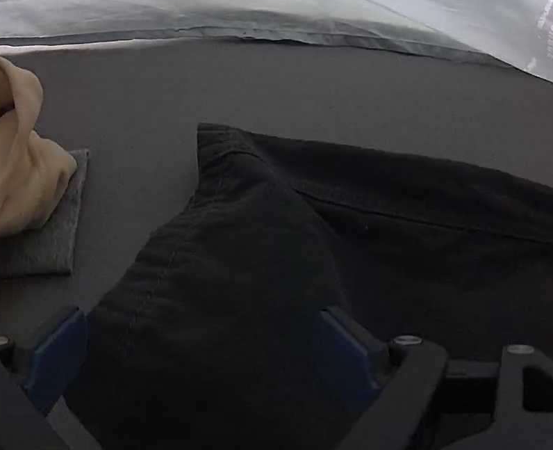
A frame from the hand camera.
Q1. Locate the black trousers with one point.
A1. (445, 245)

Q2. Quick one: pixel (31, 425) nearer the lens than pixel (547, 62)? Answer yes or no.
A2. Yes.

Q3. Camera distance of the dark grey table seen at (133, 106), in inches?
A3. The depth is 14.5 inches.

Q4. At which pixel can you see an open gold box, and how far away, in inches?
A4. I don't see the open gold box anywhere in the frame.

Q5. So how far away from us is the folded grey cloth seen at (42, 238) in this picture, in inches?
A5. 11.1 inches or so.

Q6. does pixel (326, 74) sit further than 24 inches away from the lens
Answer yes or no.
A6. No.

